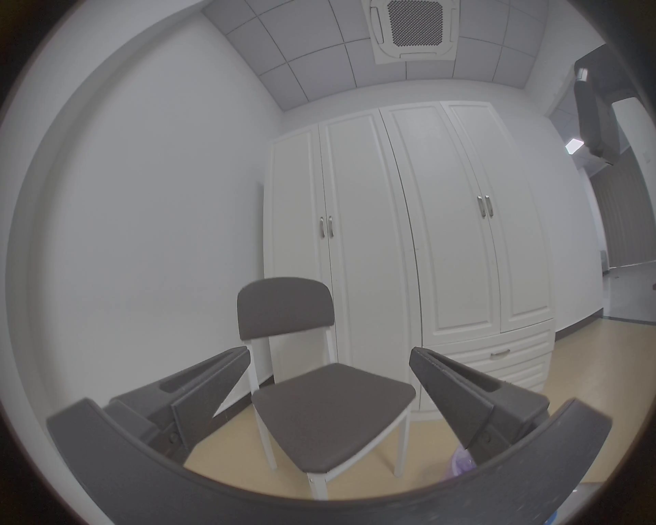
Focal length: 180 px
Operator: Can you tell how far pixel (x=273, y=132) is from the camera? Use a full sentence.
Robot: The camera is separated from pixel (x=273, y=132) by 1579 mm.
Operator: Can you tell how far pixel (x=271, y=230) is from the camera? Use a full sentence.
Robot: The camera is separated from pixel (x=271, y=230) by 989 mm.
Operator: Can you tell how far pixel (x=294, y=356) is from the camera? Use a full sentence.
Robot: The camera is separated from pixel (x=294, y=356) by 871 mm.
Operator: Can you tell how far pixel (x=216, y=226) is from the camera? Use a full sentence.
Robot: The camera is separated from pixel (x=216, y=226) by 905 mm.
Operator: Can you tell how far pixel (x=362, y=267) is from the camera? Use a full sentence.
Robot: The camera is separated from pixel (x=362, y=267) by 814 mm.
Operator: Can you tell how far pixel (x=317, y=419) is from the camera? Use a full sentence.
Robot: The camera is separated from pixel (x=317, y=419) by 334 mm.
